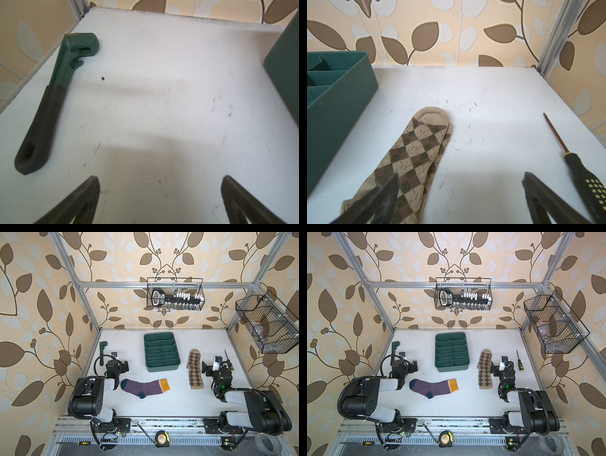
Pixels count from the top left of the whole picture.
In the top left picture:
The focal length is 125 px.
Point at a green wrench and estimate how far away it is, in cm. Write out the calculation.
Position in the image: (59, 77)
Endpoints: (28, 174), (85, 32)
Size in pixels = √((85 - 28)² + (174 - 32)²) = 153 px
Physical size ≈ 21.8 cm
Distance from the camera = focal length × physical size / size in pixels = 125 × 21.8 / 153 = 17.8 cm
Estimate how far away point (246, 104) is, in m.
0.190
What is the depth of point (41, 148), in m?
0.139
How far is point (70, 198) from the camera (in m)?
0.070
